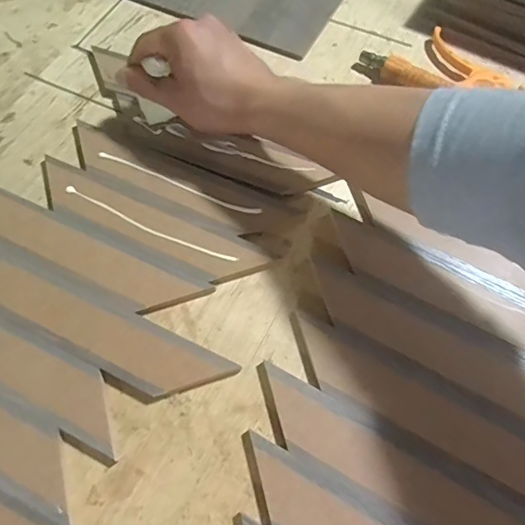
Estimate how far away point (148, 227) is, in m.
0.384
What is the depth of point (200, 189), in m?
0.395
